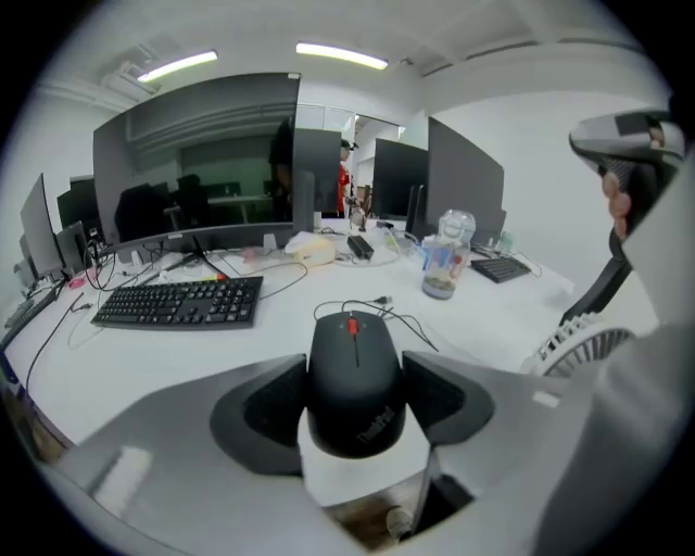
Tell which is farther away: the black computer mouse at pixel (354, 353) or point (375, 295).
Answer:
point (375, 295)
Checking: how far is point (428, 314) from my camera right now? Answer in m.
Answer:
0.283 m
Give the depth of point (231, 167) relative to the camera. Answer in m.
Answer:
0.261 m
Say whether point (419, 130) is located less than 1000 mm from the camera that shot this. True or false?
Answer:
false
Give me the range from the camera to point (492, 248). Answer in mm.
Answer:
816 mm
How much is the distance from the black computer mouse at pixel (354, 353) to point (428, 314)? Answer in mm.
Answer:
232 mm
